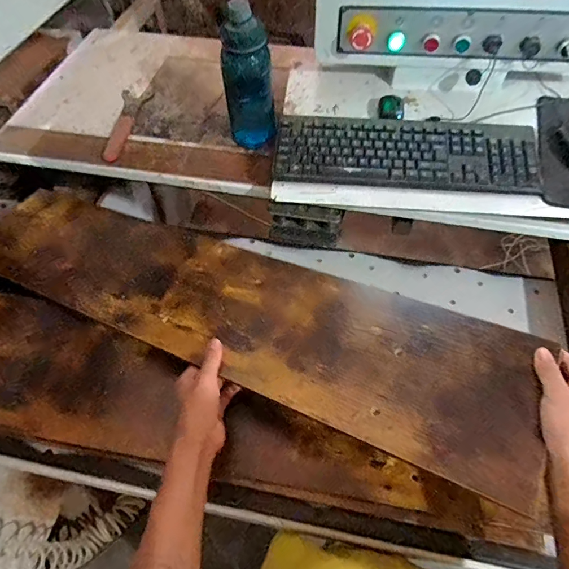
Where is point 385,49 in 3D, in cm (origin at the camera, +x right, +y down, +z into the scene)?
(17.1, -39.6, 69.4)

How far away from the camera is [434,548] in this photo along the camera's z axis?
0.53 meters

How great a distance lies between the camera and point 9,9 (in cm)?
105.1

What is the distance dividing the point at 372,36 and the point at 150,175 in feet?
1.47

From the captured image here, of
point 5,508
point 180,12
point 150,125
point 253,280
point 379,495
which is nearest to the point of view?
point 379,495

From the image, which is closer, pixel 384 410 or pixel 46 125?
pixel 384 410

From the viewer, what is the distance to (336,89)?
0.76 metres

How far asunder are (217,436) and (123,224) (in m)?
0.46

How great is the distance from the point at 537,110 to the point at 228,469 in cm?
78.0

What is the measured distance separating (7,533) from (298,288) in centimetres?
102.0

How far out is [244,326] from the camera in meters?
0.59

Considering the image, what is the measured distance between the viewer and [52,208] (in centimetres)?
84.1

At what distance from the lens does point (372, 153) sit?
26.80 inches

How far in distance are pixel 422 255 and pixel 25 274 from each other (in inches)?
65.06

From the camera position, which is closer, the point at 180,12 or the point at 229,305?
the point at 229,305

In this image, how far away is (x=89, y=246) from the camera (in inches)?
29.61

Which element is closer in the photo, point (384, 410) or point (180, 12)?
point (384, 410)

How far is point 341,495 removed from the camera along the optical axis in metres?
0.55

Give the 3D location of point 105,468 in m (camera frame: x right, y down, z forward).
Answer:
(-0.261, 0.269, 0.599)

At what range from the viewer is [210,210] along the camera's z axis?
5.567 feet

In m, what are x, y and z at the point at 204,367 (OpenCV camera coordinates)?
(-0.107, 0.112, 0.551)

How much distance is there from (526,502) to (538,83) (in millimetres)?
691

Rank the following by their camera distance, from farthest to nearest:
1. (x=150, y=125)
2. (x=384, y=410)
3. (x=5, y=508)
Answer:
1. (x=5, y=508)
2. (x=150, y=125)
3. (x=384, y=410)
